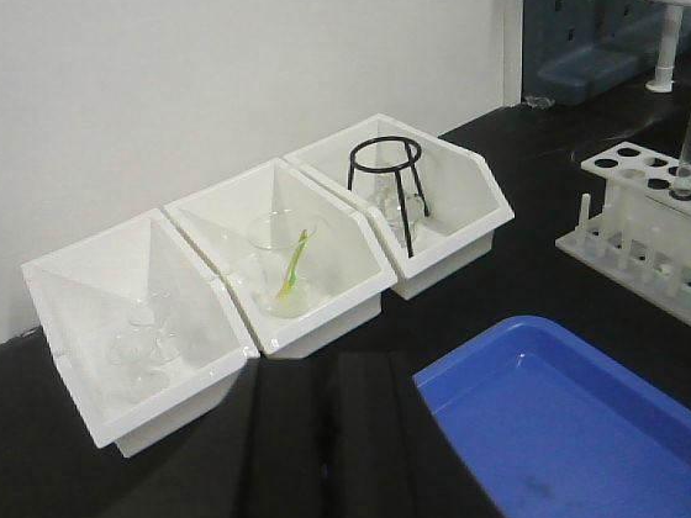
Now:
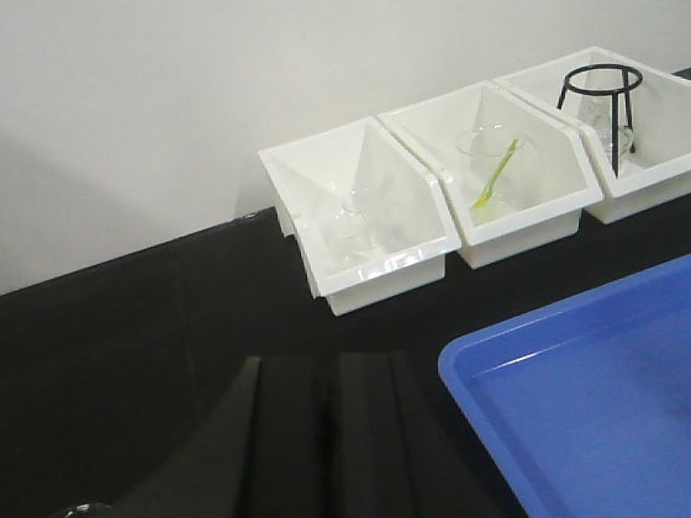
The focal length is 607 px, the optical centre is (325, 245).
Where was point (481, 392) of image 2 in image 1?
out of view
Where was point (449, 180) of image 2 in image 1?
[238, 283]
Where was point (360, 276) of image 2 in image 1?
[146, 415]
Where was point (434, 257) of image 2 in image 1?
[231, 373]
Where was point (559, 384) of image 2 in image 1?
hidden
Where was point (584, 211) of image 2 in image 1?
[383, 292]
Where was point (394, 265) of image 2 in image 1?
[185, 393]
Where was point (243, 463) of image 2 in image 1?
on the gripper
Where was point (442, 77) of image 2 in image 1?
[233, 154]
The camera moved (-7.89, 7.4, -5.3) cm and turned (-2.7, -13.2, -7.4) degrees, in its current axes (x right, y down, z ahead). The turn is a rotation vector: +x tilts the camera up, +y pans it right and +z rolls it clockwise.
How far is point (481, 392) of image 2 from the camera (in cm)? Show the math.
In image 1: out of view, so can't triangulate
Depth by eye ~ 53.3 cm
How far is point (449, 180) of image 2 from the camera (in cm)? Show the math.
In image 1: (238, 283)
Lens distortion: small
Corrected for the turn = (238, 283) rotated by (2.7, 13.2, 7.4) degrees = (376, 252)
Disparity in x = 376 - 449 = -73 px
Pixels from centre = 376 - 325 = 51 px
Depth = (focal length * move right - pixels from centre * move ahead) / disparity = (607 * (-7.89) - 51 * (-5.3)) / (-73) = (-4789.23 - (-270.3)) / (-73) = -4518.93 / (-73) = 61.9 cm
